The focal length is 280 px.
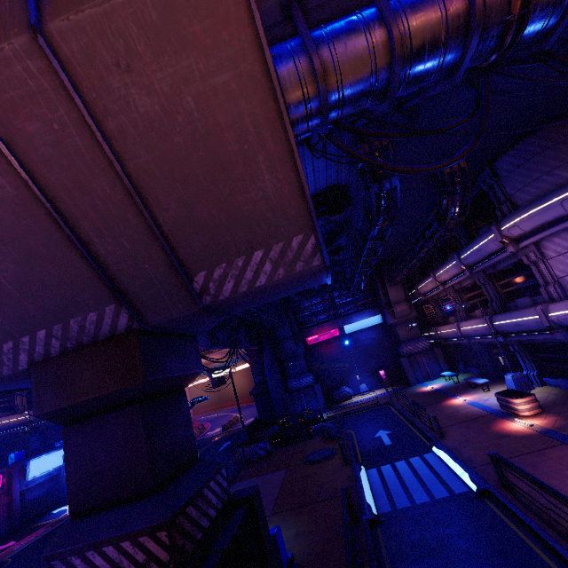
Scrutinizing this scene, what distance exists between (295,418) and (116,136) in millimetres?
23420

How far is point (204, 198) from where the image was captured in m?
5.09

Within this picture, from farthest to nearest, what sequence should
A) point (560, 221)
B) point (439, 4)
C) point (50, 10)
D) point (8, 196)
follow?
point (560, 221) > point (439, 4) > point (8, 196) > point (50, 10)

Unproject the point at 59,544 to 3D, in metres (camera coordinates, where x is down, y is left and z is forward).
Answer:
(5.18, 4.46, 5.65)

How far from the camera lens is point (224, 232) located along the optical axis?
543 cm

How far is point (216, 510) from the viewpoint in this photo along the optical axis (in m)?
7.05

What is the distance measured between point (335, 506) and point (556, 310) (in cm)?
1320

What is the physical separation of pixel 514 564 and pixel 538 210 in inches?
523

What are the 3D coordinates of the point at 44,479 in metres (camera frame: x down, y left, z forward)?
(17.83, 21.79, 25.88)

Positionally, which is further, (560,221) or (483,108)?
(560,221)

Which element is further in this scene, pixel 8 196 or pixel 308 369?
pixel 308 369

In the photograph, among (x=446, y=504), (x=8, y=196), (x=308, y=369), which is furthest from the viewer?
(x=308, y=369)

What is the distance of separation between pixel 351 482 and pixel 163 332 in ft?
37.0

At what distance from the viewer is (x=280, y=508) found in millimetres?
12422

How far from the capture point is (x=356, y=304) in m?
33.8

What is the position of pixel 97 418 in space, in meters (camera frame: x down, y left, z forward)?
(3.05, 4.24, 6.45)

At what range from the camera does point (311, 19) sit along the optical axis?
609 cm

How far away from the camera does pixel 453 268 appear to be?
20938 mm

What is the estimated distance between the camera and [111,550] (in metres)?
5.40

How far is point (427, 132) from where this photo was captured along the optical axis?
6.45m

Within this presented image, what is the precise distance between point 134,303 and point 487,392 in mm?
22408

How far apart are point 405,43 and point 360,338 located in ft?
103

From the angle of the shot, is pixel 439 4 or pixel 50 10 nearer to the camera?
pixel 50 10
